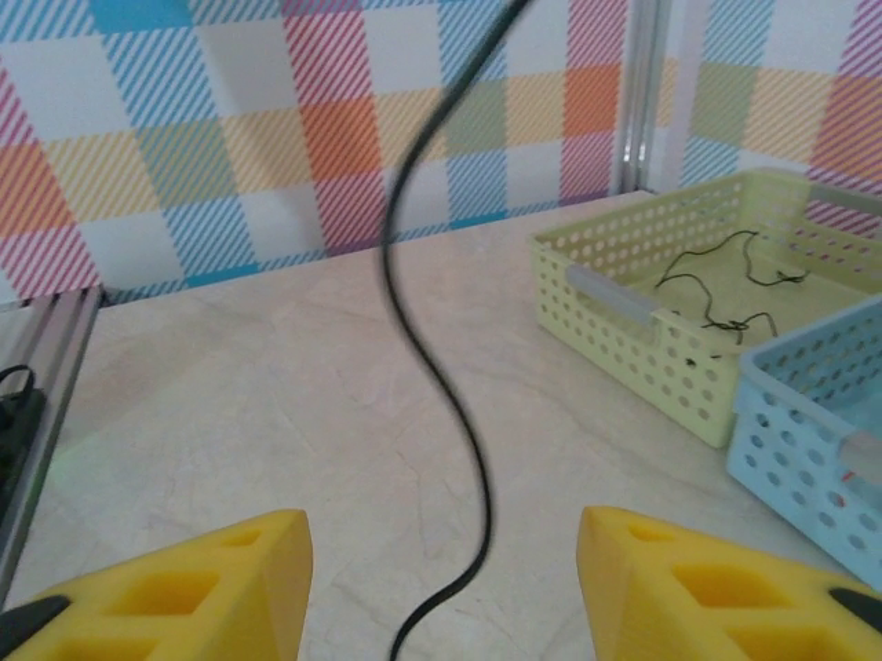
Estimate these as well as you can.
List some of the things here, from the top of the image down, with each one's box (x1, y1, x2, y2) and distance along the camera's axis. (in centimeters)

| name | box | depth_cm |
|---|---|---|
| light green plastic basket | [531, 169, 882, 448] | 37.1 |
| thin black cord | [653, 230, 809, 346] | 45.0 |
| light blue plastic basket | [728, 296, 882, 589] | 32.8 |

